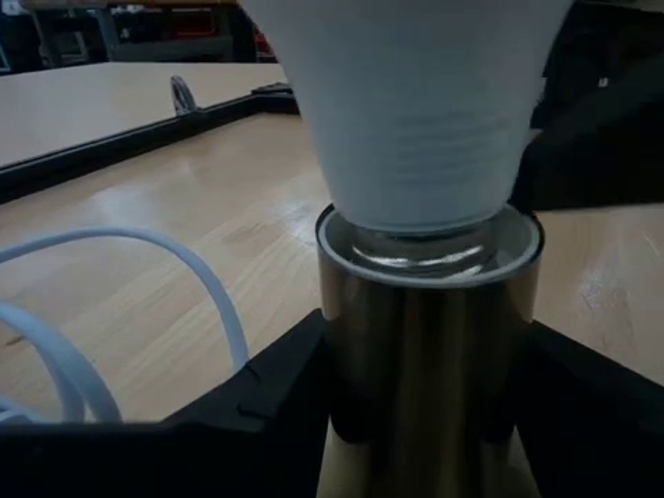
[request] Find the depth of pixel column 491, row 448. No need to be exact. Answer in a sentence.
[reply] From the viewpoint of this photo, pixel column 491, row 448 is 9 cm away.
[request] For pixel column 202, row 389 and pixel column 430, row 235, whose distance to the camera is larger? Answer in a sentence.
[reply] In terms of distance to the camera, between pixel column 202, row 389 and pixel column 430, row 235 the larger belongs to pixel column 202, row 389.
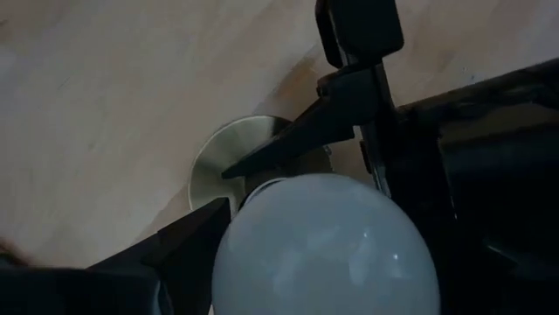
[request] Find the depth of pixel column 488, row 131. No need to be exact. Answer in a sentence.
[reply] From the viewpoint of this photo, pixel column 488, row 131 is 9 cm away.
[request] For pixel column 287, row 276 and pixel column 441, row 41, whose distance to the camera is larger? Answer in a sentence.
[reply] In terms of distance to the camera, between pixel column 287, row 276 and pixel column 441, row 41 the larger belongs to pixel column 441, row 41.
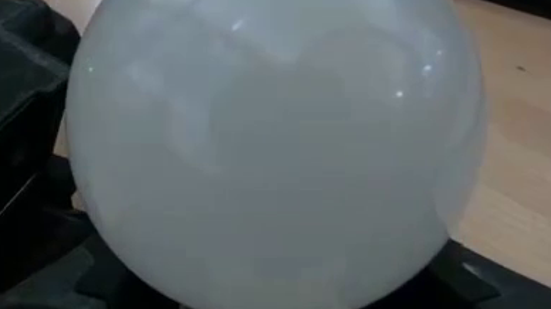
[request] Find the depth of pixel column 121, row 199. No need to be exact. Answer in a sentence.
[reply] From the viewpoint of this photo, pixel column 121, row 199 is 6 cm away.
